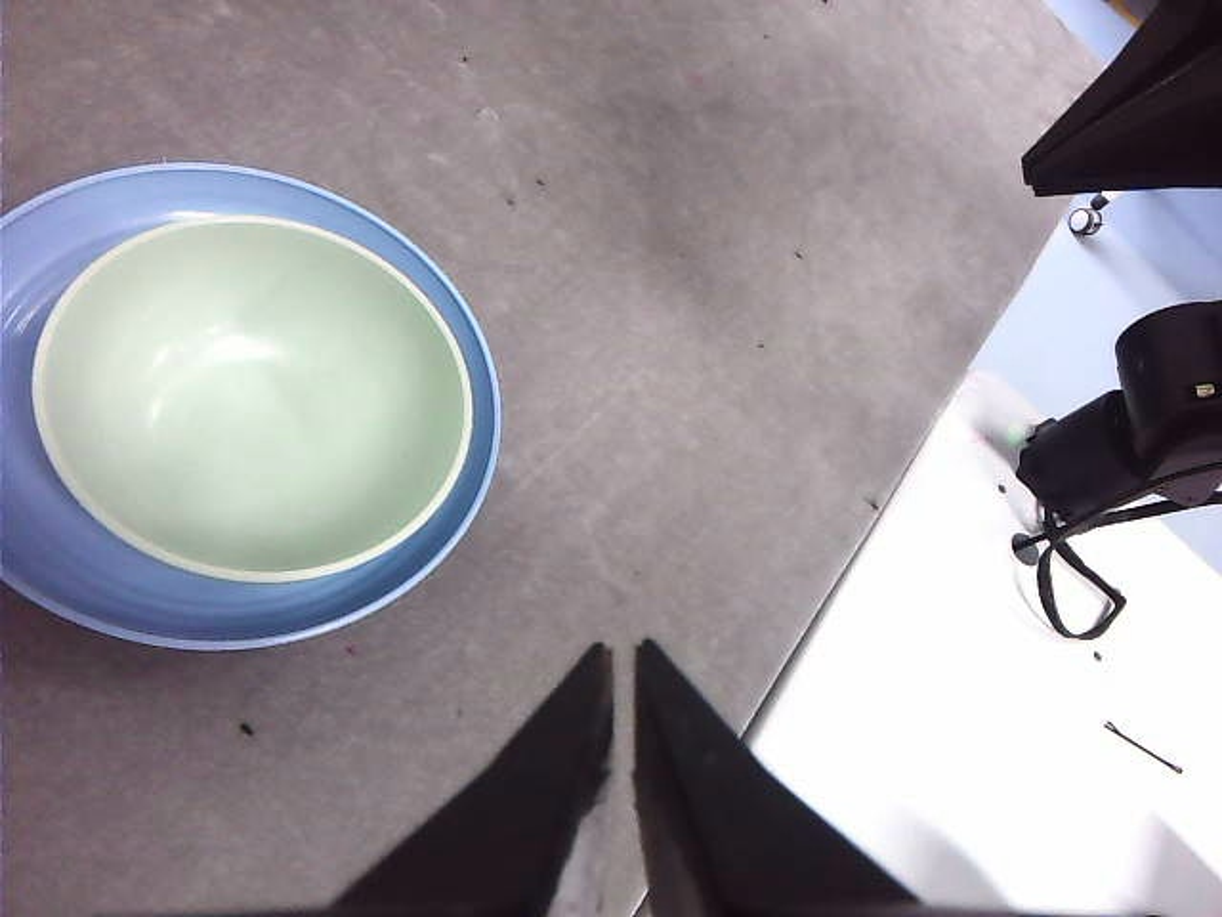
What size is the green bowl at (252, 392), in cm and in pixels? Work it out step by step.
Actual span ≈ 13.5 cm
Edges: (252, 216), (252, 579)
Span in pixels = 579 − 216 = 363 px
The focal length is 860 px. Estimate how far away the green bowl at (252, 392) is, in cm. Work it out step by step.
Depth = focal length × actual span ÷ span in pixels = 860 × 13.5 ÷ 363 = 32.0 cm
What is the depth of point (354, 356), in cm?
35.7
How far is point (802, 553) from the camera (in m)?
0.44
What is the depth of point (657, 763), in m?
0.09
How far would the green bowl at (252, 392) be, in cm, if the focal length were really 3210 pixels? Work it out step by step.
Depth = focal length × actual span ÷ span in pixels = 3210 × 13.5 ÷ 363 = 119.4 cm
